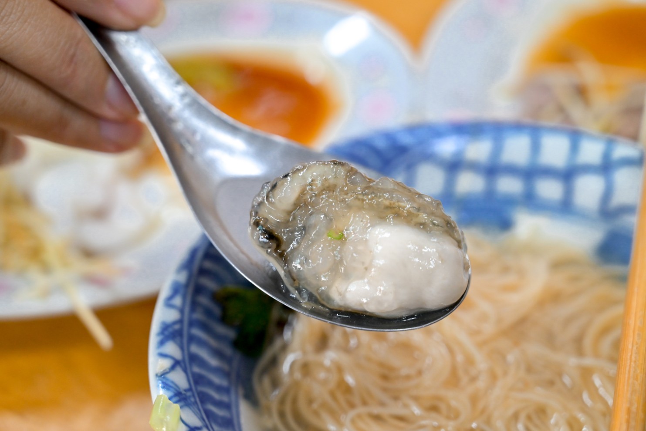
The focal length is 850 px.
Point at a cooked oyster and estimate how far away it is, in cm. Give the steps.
Pixel: (360, 240)
Opposite edges: (254, 204), (467, 277)
Size in the image = sqrt((467 - 254)**2 + (277 - 204)**2) = 225 px
True size ~ 4.4 cm
Depth = focal length * true size / size in the image = 850 * 4.4 / 225 = 16.6 cm
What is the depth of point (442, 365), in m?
0.211
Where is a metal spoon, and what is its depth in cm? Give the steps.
Pixel: (222, 168)
Opposite edges: (77, 17), (374, 330)
Size in the image = sqrt((374 - 77)**2 + (330 - 17)**2) = 431 px
True size ~ 9.7 cm
Depth = focal length * true size / size in the image = 850 * 9.7 / 431 = 19.1 cm
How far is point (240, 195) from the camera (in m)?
0.189
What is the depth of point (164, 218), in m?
0.280
